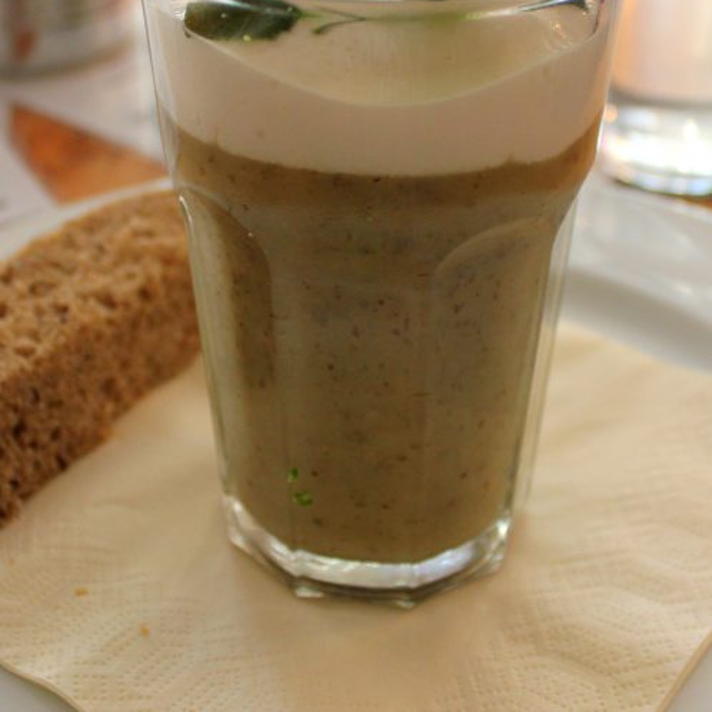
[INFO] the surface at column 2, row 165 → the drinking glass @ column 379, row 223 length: 21.7 cm
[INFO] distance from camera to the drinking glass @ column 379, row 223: 33.3 cm
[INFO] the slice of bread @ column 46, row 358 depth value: 39.5 cm
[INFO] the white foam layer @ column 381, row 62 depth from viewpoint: 31.4 cm
